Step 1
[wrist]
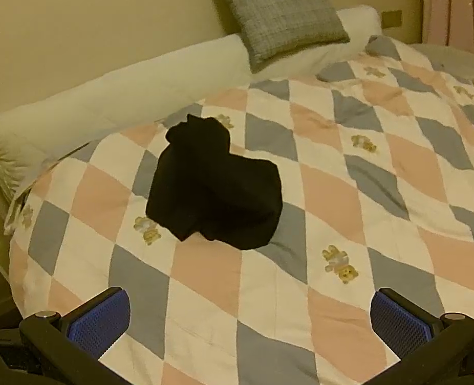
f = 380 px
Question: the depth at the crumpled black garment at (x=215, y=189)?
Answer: 0.65 m

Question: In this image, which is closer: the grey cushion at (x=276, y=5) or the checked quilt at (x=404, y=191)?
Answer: The checked quilt

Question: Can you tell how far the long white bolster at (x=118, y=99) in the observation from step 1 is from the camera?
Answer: 1.02 m

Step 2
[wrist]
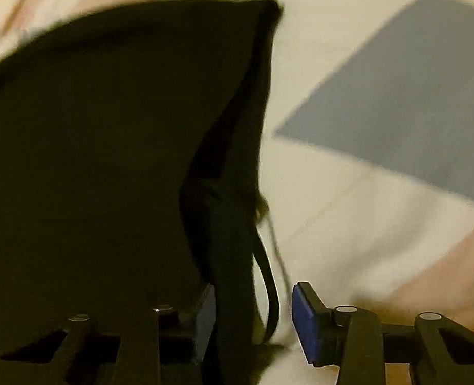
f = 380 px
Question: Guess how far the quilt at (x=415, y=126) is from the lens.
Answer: 0.19 m

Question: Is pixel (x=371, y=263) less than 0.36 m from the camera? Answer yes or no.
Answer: Yes

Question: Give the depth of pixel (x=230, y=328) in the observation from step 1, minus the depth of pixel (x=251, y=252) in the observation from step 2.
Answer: 0.37 m

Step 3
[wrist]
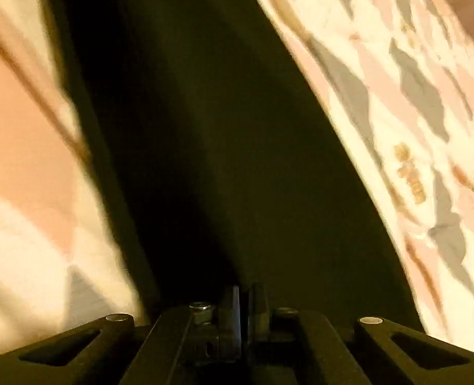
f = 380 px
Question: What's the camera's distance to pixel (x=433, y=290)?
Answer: 0.43 m

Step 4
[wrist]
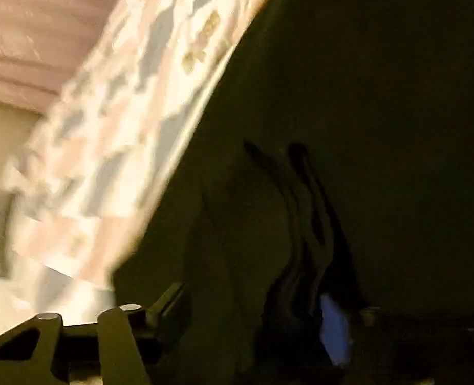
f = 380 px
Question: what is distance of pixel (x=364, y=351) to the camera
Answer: 0.07 m

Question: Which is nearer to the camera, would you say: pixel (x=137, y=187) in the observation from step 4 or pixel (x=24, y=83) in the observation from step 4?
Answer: Pixel (x=137, y=187) in the observation from step 4

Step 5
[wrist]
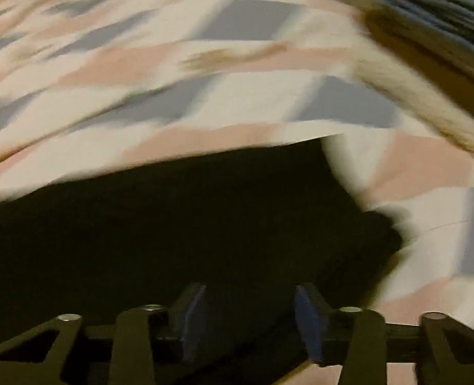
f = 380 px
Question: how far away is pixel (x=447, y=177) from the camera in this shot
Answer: 0.39 m

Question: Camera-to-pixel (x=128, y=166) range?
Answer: 0.37 m

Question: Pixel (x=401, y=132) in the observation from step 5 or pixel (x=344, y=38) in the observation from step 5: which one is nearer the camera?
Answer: Pixel (x=401, y=132) in the observation from step 5

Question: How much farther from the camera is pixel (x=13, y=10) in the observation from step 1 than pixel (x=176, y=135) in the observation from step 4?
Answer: 0.44 m

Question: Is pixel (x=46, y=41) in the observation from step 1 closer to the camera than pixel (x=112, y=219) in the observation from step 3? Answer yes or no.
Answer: No

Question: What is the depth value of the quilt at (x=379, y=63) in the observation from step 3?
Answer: 0.53 m

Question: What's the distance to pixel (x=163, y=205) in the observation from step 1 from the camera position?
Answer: 0.73 m

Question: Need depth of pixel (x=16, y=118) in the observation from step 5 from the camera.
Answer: 0.46 m

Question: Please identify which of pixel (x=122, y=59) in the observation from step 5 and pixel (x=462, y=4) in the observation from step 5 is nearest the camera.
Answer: Pixel (x=462, y=4) in the observation from step 5

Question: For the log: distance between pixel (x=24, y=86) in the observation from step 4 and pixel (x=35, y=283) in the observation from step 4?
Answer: 1.56 m

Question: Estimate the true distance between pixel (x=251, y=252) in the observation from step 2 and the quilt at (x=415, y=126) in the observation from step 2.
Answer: 0.11 m

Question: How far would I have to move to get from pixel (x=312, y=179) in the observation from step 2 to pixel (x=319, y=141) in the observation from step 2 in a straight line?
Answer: 0.02 m

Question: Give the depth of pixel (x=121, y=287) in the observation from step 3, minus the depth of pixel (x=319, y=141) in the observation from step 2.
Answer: -0.03 m

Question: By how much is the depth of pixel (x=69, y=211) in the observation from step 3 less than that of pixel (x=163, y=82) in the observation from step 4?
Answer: 0.33 m

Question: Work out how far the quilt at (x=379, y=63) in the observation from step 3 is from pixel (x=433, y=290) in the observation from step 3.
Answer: 0.34 m

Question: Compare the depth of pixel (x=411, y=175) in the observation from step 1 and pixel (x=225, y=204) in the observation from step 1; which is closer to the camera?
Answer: Pixel (x=225, y=204) in the observation from step 1

